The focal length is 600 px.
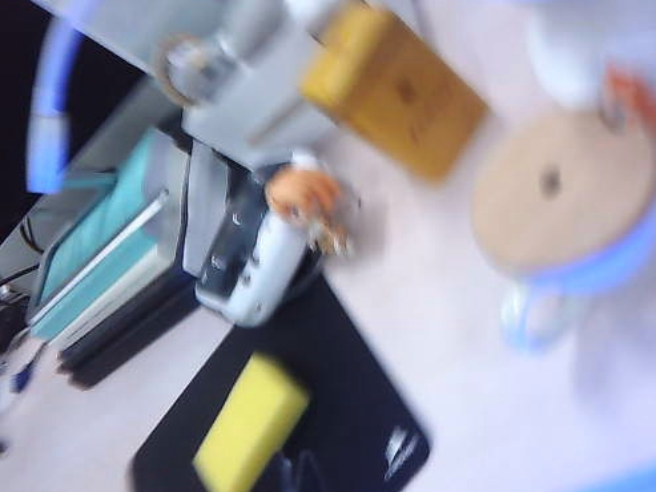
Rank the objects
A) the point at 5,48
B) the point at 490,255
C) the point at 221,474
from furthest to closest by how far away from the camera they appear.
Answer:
the point at 5,48 → the point at 221,474 → the point at 490,255

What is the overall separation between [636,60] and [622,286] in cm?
12.7

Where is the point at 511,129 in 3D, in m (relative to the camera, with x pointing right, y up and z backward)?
(0.142, 0.090, -0.461)

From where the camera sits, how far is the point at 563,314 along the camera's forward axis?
34.0cm

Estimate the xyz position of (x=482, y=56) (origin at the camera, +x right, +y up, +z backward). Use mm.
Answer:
(136, 167, -524)

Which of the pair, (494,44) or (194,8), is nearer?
(494,44)

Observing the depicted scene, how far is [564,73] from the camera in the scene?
0.377 meters

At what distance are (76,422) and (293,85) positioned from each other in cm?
54.2

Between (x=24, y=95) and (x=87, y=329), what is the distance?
307 millimetres

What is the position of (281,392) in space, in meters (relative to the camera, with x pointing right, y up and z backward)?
(-0.036, -0.115, -0.480)

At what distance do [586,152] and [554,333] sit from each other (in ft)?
0.331

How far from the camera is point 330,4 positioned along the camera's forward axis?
0.533m

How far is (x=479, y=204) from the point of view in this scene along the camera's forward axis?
343 mm

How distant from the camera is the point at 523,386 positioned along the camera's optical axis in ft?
1.203

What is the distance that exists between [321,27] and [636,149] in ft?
1.133

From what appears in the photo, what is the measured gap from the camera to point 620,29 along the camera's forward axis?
35.0cm

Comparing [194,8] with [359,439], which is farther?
[194,8]

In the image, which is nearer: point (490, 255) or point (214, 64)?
point (490, 255)

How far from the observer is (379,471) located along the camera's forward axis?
418 mm

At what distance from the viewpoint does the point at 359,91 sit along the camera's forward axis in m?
0.427

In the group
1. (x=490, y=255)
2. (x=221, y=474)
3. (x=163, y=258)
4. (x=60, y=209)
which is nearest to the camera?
(x=490, y=255)

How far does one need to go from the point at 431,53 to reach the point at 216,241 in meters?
0.296

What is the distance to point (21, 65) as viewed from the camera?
1.955 ft
